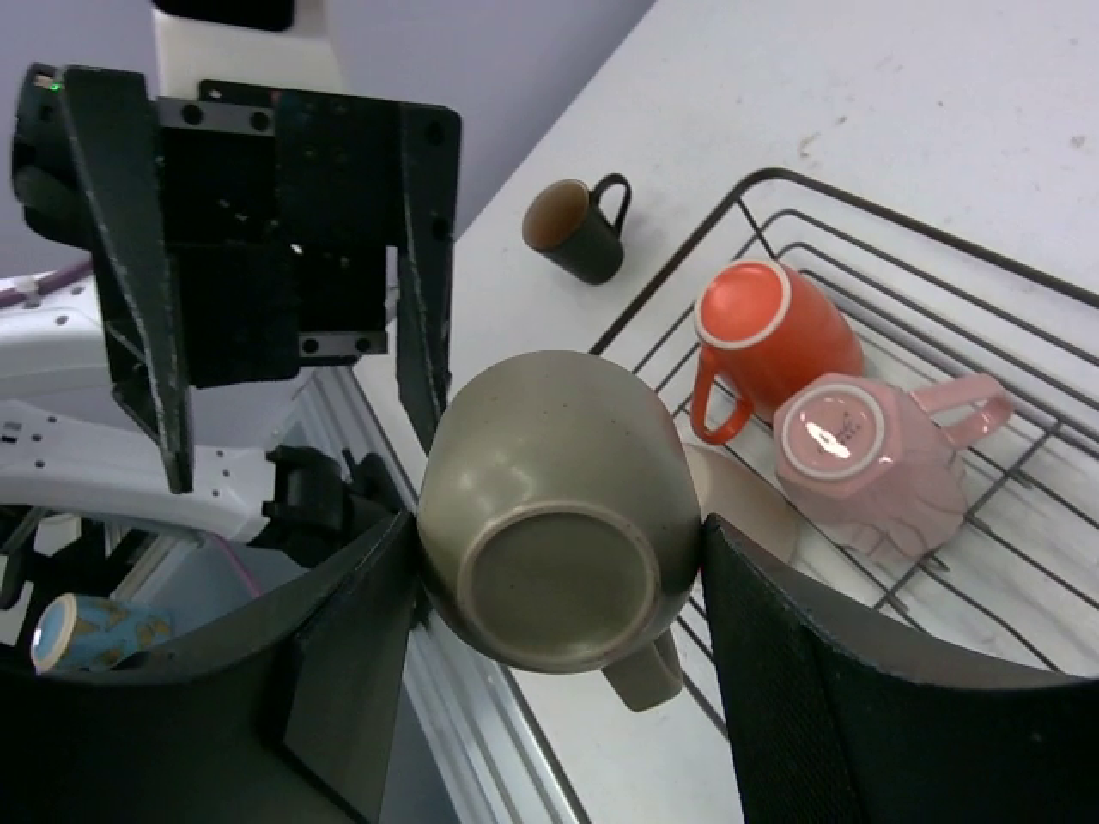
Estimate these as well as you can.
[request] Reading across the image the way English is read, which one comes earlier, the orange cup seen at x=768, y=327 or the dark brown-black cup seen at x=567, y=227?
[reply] The dark brown-black cup.
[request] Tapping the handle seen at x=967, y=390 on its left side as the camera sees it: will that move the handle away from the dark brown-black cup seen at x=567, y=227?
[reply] Yes.
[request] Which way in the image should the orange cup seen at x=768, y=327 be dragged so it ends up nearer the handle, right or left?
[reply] Right.
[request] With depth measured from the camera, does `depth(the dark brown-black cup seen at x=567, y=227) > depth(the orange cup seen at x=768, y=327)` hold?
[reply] Yes.
